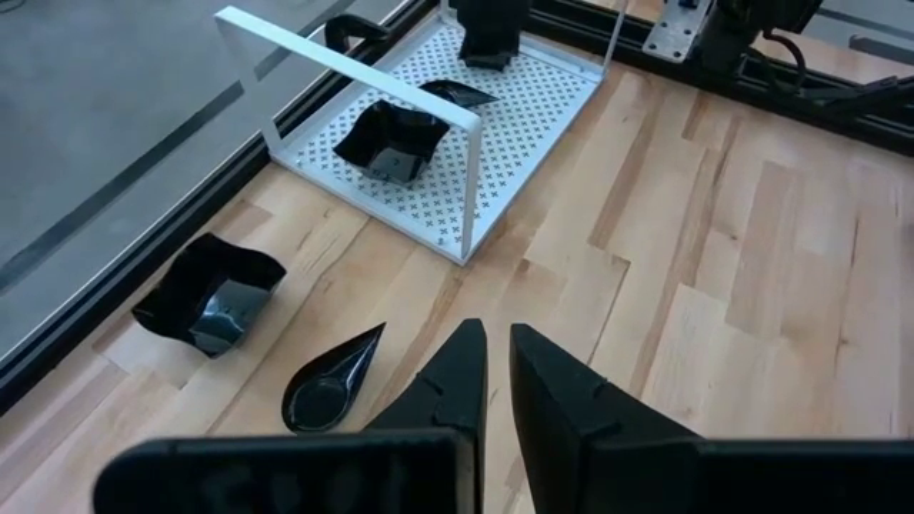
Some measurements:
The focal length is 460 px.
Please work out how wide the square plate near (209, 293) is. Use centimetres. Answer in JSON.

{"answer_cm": 7.7}

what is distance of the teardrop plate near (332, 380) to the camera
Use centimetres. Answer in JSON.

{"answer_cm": 33.9}

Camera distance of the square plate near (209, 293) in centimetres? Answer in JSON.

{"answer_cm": 37.7}

